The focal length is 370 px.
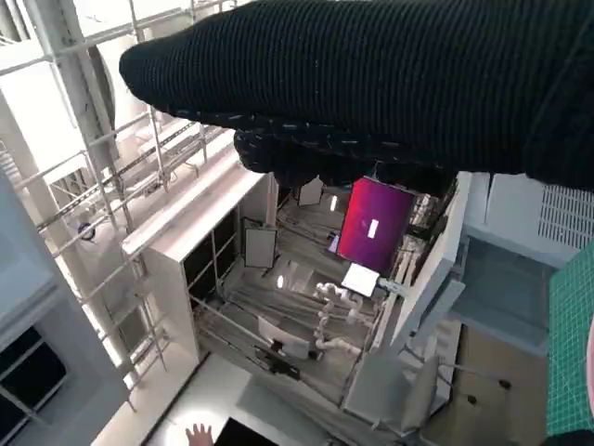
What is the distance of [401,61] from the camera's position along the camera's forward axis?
0.187 ft

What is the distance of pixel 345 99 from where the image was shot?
0.203 feet

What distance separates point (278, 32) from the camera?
0.207 feet

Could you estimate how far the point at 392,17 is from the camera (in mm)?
58

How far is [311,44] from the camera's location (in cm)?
6.1

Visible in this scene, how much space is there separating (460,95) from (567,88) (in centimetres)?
1.3

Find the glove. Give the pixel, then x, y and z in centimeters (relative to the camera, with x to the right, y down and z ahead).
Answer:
[371,84], at (1.2, -2.2, 5.9)

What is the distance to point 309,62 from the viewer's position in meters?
0.062

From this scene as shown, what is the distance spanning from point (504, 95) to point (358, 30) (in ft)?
0.079

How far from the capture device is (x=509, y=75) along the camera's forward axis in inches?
2.05

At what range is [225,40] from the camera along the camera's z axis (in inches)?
2.67

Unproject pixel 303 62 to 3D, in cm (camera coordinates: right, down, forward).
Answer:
(0.1, -2.6, 6.2)

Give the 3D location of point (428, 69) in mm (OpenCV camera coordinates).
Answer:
(20, -23, 56)
